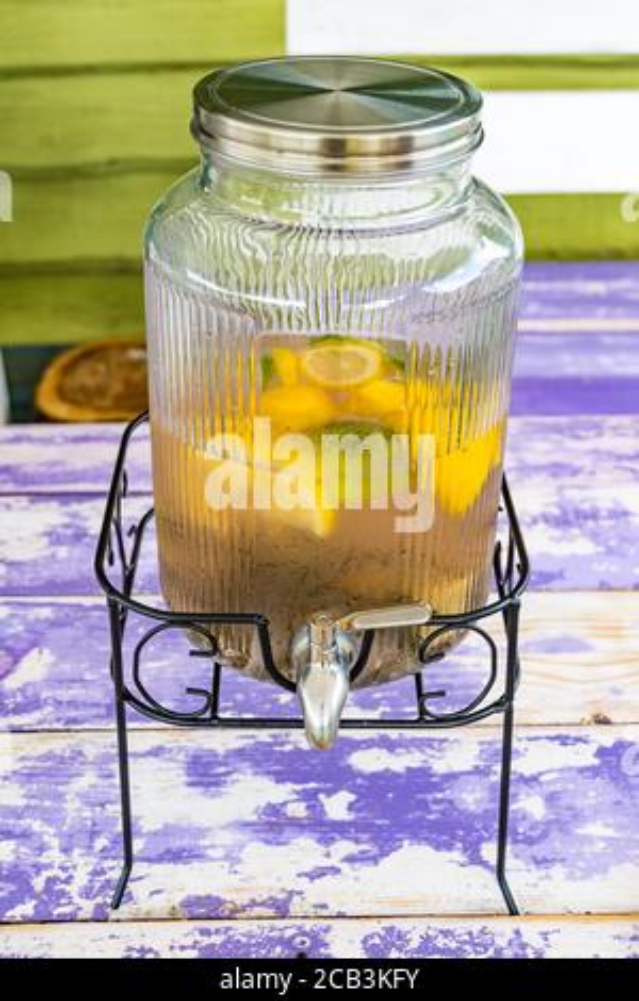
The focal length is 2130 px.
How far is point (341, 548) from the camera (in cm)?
91.5
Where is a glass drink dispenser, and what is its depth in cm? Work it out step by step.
Pixel: (331, 365)
Edges: (318, 742), (337, 58)
Size in pixels = √((337 - 318)² + (742 - 58)²) = 684 px
True size ≈ 29.0 cm
Depth = focal length × true size / size in pixels = 2130 × 29.0 / 684 = 90.3 cm
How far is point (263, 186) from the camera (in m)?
0.889
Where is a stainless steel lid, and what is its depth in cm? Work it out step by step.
Pixel: (337, 116)
Edges: (194, 111), (478, 118)
Size in pixels = √((478 - 194)² + (118 - 111)²) = 284 px
True size ≈ 11.6 cm
Depth = focal length × true size / size in pixels = 2130 × 11.6 / 284 = 87.0 cm
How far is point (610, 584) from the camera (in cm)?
116.6
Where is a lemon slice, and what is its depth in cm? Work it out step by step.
Pixel: (341, 365)
Edges: (301, 365), (382, 360)
Size in pixels = √((382 - 301)² + (365 - 360)²) = 81 px
True size ≈ 3.4 cm
Depth = focal length × true size / size in pixels = 2130 × 3.4 / 81 = 89.4 cm
